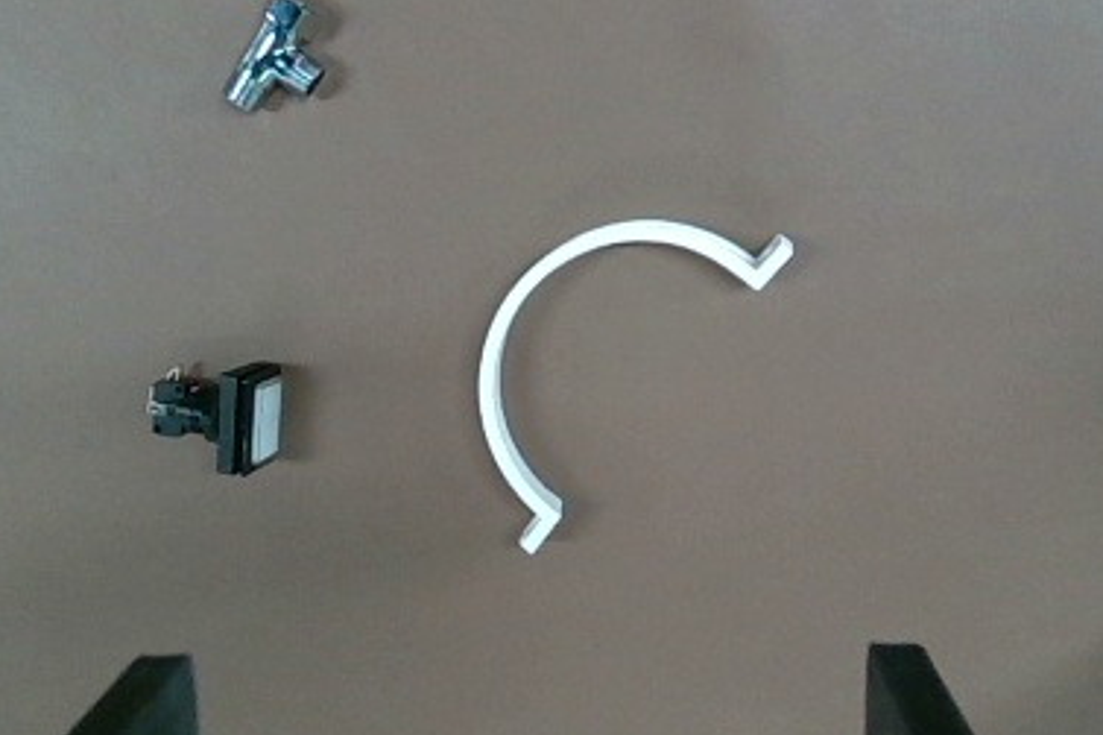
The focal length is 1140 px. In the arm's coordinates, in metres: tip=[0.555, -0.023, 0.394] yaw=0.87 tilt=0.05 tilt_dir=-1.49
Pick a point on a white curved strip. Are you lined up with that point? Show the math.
White curved strip: pixel (621, 232)
Spot straight below the gripper: (617, 271)
Offset right in the picture ~ 0.003 m
Offset up in the picture ~ 0.020 m
Picture right, in the arm's axes = (cos(yaw), sin(yaw)) = (cos(0.87), sin(0.87)) = (0.645, 0.764)
Picture up, in the arm's axes = (-sin(yaw), cos(yaw)) = (-0.764, 0.645)
Move = offset right * picture right + offset up * picture up = 0.003 * (0.645, 0.764) + 0.020 * (-0.764, 0.645) = (-0.013, 0.015) m
Goal = tip + move = (0.555, -0.023) + (-0.013, 0.015) = (0.542, -0.008) m
Distance to move = sqrt((-0.013)**2 + 0.015**2) = 0.01985 m
Lined up (within 0.02 m)? 0.01985 < 0.02, so yes
